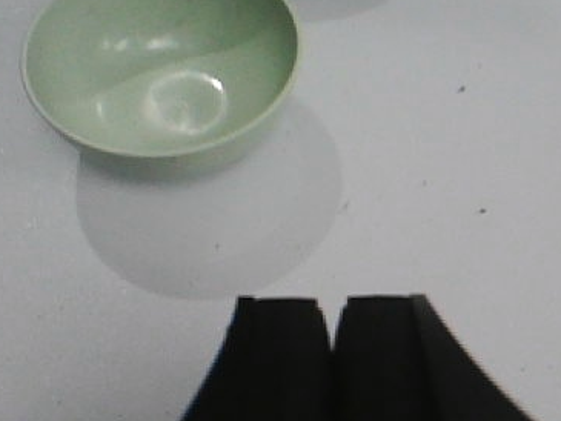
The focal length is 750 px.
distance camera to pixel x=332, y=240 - 37.8 cm
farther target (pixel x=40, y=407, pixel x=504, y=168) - pixel x=504, y=168
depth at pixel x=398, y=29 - 44.7 cm
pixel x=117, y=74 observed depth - 43.5 cm
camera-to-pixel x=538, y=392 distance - 33.8 cm
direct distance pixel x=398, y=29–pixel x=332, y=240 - 14.9 cm
